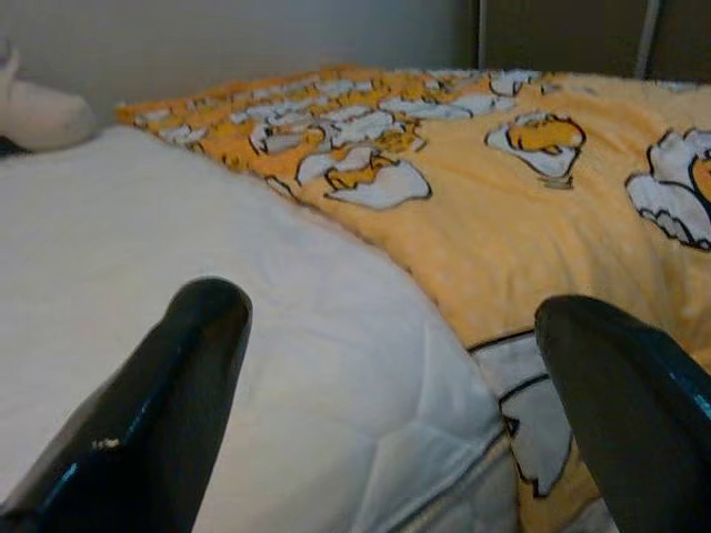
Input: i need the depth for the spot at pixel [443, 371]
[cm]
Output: About 35.0 cm
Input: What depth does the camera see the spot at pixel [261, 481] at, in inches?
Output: About 11.0 in
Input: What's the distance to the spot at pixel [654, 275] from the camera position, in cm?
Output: About 44.7 cm
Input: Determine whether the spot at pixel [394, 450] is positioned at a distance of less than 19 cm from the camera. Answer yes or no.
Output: No
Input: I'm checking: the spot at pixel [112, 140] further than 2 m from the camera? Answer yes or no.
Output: No
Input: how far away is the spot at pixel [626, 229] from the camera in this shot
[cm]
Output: About 46.0 cm
